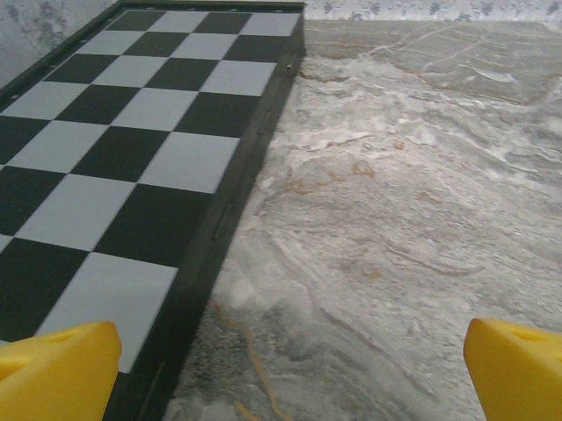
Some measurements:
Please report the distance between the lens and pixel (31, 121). About 20.6 cm
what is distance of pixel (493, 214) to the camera About 18.9 cm
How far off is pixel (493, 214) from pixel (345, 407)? About 13.1 cm
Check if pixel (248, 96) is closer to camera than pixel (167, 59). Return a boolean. True
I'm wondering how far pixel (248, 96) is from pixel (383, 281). About 13.1 cm
